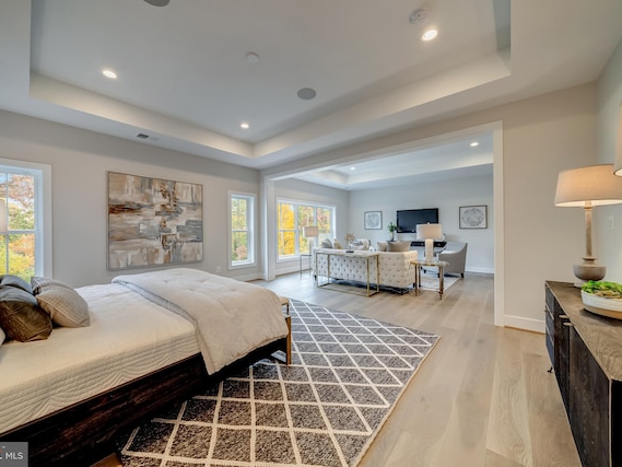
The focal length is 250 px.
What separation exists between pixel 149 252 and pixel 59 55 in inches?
108

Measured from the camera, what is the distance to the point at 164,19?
2059 mm

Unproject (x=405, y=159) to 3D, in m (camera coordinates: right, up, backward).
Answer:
(2.40, 1.92, -6.57)

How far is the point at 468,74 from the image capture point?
279 cm

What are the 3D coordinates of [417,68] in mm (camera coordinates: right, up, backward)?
(1168, 1837, -2835)

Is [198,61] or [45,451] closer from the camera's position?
[45,451]

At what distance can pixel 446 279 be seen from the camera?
6158mm

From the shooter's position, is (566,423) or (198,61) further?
(198,61)

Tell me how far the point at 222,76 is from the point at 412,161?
18.0ft

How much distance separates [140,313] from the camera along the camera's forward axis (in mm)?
1784

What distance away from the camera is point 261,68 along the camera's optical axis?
107 inches

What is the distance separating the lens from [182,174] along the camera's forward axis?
463 centimetres

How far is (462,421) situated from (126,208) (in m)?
4.83

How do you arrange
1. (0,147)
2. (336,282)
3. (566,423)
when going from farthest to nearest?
(336,282)
(0,147)
(566,423)

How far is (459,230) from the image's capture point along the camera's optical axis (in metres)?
7.64

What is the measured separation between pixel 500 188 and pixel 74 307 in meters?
4.32

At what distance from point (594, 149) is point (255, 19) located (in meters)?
3.62

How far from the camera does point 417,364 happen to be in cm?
232

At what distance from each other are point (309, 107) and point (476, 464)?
393 centimetres

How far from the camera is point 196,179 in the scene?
4848mm

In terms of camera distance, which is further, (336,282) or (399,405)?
(336,282)

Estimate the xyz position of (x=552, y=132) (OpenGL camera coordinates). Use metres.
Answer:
(2.71, 1.13, -2.94)

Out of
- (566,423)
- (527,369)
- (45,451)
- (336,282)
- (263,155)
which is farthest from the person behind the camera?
(336,282)
